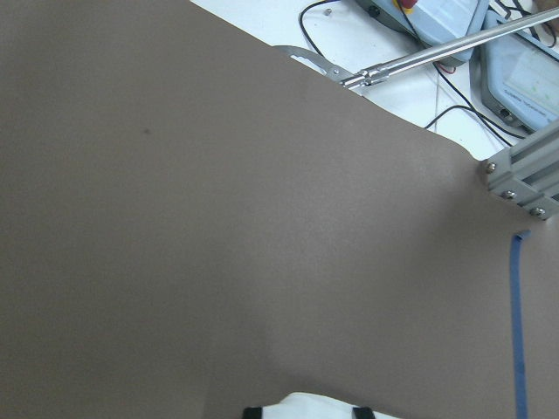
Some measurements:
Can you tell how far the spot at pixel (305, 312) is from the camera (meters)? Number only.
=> 0.221
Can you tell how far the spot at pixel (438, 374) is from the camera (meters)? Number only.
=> 0.240
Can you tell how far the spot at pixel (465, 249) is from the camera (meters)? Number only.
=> 0.293
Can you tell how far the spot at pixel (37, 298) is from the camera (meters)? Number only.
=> 0.172
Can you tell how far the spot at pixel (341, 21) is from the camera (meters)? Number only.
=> 0.540
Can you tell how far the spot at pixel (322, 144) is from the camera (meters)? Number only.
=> 0.279
